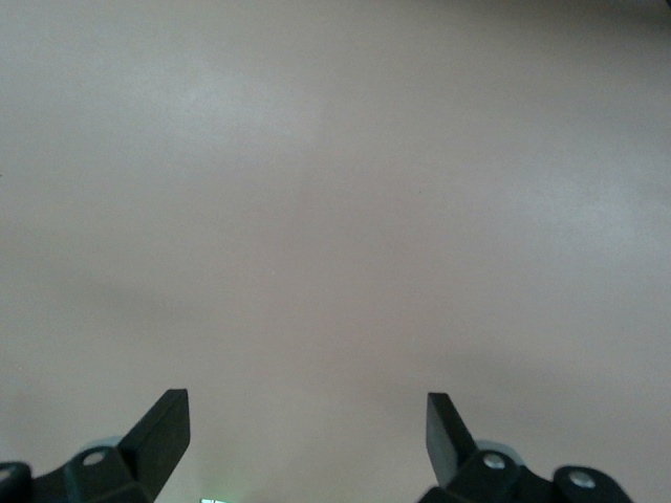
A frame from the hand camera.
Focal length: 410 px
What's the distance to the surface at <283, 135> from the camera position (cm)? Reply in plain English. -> The depth of the surface at <283, 135> is 57.9 cm.
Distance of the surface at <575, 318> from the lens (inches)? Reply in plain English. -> The camera sees the surface at <575, 318> at a depth of 23.0 in.
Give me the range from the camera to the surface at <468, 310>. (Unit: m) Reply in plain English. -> From the lens, the surface at <468, 310> is about 0.591 m away.
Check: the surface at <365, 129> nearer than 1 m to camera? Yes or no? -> Yes
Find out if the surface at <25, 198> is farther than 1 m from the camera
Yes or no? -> No
